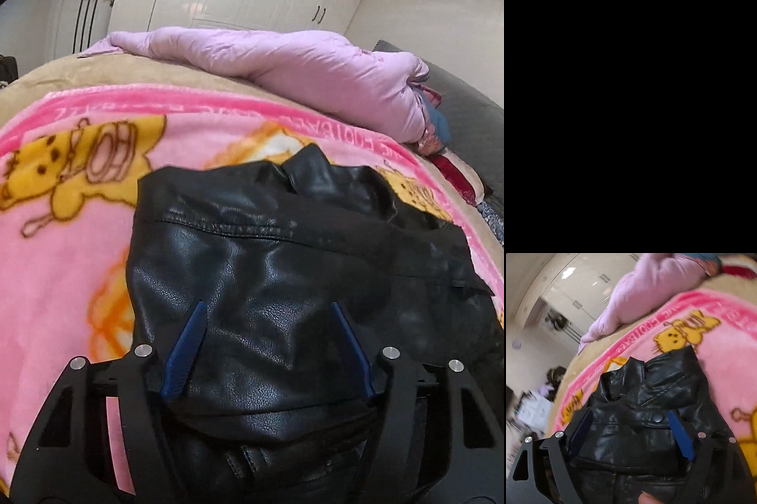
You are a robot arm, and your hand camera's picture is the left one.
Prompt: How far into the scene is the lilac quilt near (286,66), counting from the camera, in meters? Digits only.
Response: 0.543

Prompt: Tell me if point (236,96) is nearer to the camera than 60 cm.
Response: yes

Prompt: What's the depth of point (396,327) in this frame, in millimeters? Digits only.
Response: 142

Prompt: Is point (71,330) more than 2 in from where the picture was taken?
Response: yes

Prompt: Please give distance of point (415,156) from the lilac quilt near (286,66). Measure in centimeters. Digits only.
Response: 66.4

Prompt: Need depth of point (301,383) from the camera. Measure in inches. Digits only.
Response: 3.9

